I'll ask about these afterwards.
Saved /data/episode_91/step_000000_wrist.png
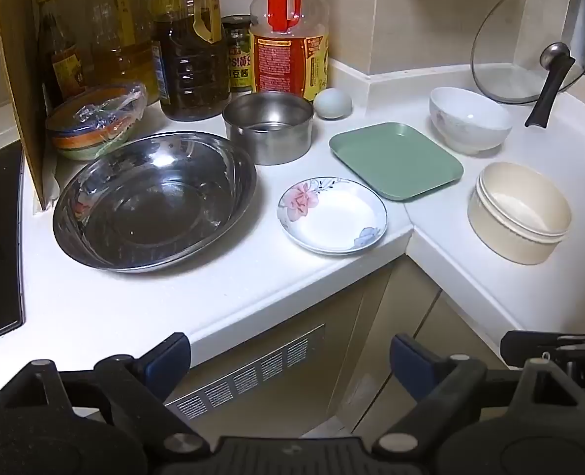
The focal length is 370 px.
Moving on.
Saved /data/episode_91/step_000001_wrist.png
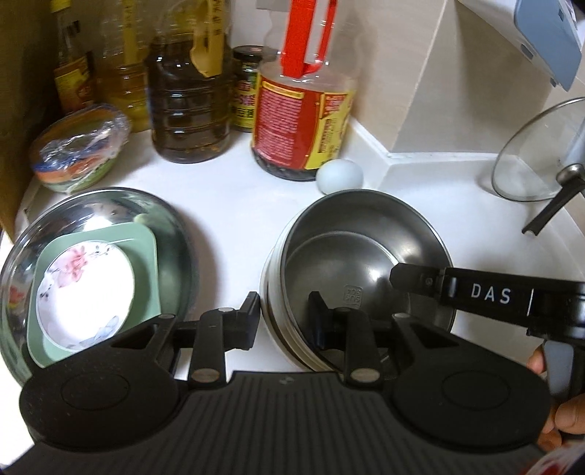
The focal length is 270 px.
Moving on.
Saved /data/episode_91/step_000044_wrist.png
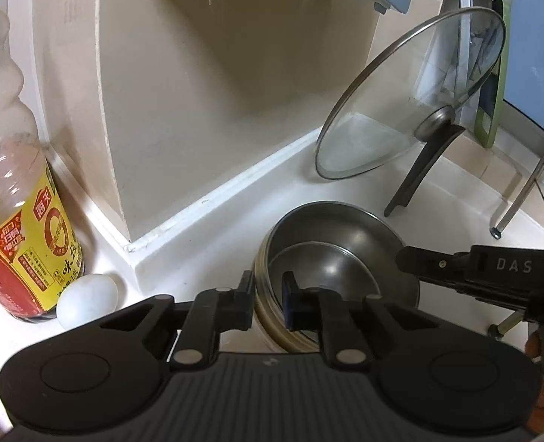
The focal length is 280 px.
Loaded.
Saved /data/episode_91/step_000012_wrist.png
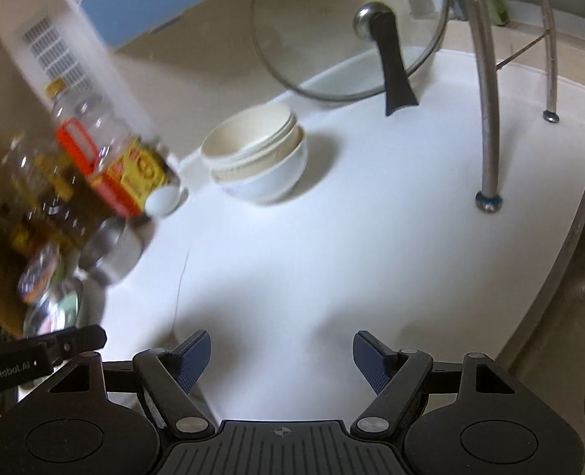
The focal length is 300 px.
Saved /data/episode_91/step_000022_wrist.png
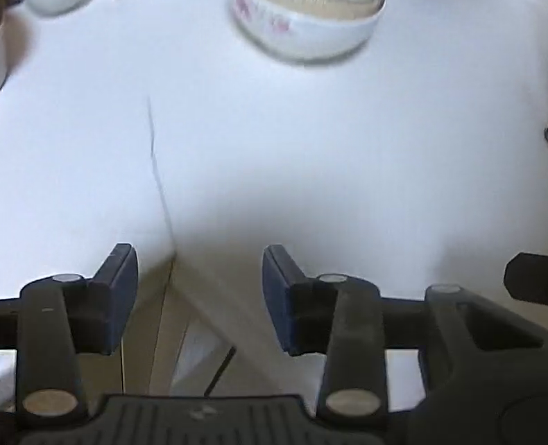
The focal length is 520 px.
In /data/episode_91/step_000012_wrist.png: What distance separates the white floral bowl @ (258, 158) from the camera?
It's 31cm away.
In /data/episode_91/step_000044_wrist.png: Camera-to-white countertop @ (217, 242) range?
That's 29cm.
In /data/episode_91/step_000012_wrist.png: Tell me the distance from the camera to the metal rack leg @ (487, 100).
Its depth is about 19cm.
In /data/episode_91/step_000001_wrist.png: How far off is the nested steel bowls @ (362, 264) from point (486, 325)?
roughly 20cm
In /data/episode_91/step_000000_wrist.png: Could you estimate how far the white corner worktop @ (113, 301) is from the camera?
I'd say 29cm.
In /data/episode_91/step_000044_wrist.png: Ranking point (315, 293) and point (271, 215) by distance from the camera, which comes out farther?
That would be point (271, 215).
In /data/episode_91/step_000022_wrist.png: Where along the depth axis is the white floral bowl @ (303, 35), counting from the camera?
33cm.
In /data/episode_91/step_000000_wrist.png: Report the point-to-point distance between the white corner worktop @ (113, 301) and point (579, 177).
Looks like 67cm.
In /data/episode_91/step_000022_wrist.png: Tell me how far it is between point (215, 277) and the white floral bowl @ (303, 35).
Roughly 17cm.
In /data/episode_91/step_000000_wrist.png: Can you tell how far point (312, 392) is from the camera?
That's 63cm.
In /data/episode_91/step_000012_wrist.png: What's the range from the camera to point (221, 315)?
Estimated at 30cm.
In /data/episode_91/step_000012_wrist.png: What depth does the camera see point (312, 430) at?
Estimated at 5cm.
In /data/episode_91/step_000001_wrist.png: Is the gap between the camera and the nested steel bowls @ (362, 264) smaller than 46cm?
yes
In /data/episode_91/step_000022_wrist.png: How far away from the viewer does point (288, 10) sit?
It's 32cm away.
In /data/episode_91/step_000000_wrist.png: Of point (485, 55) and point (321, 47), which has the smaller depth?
Point (321, 47) is nearer.
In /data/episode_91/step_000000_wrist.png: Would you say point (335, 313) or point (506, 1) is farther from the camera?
Point (506, 1) is further away.
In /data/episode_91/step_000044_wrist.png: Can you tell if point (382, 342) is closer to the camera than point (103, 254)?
yes
